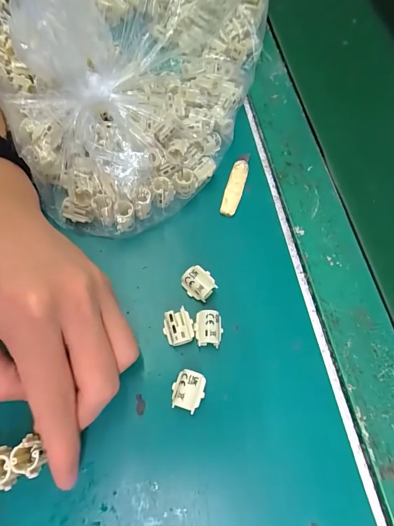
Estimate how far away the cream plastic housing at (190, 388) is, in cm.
20.3
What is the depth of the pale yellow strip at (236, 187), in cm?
26.6
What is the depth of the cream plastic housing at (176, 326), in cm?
21.7
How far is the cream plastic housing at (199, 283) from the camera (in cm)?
23.0
